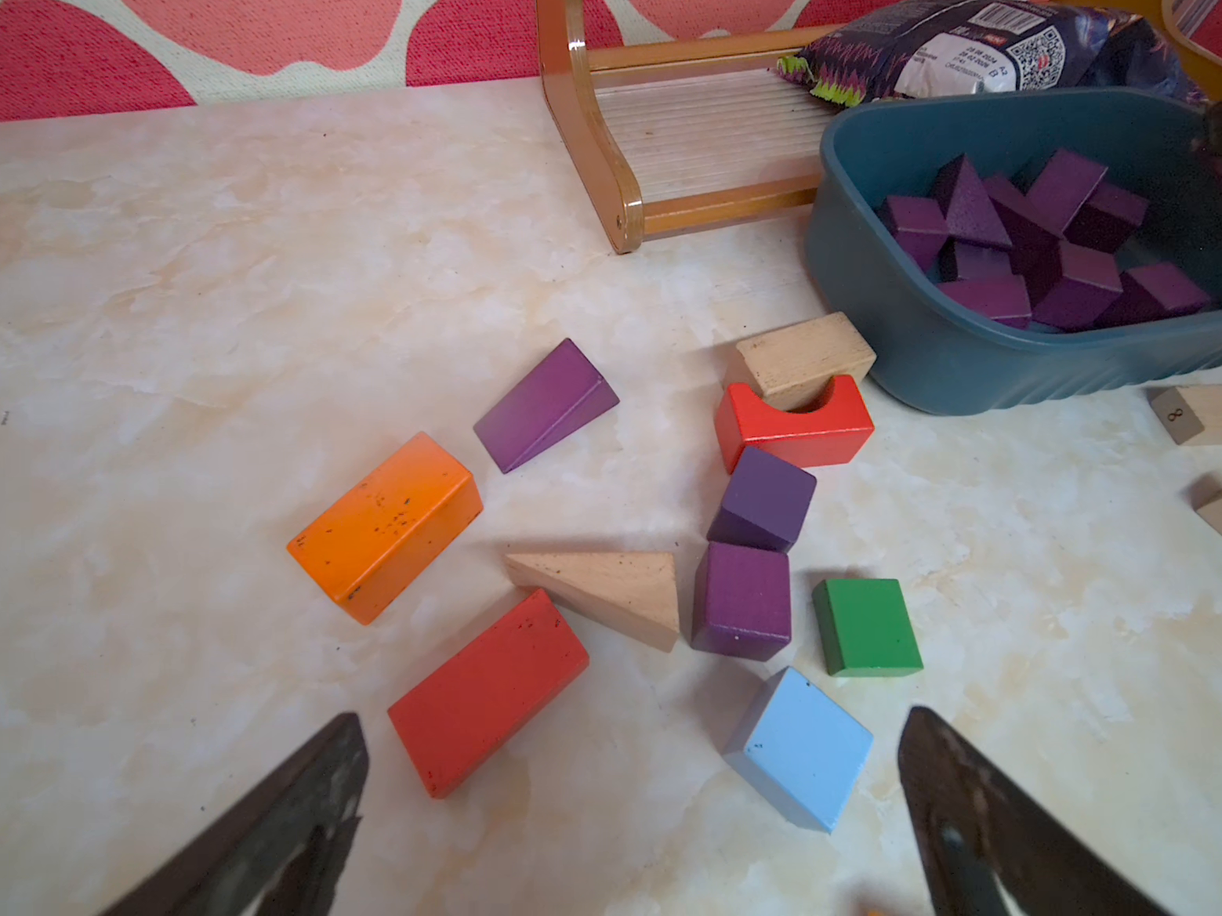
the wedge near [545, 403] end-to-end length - 5.9 cm
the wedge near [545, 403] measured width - 3.2 cm
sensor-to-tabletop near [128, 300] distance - 26.8 cm
